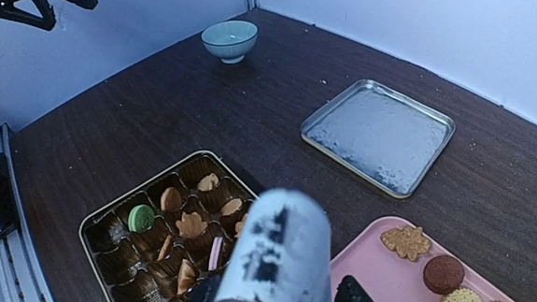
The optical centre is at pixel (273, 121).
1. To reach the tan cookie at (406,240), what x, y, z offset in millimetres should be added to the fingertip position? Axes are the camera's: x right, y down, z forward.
[141, 74, 212]
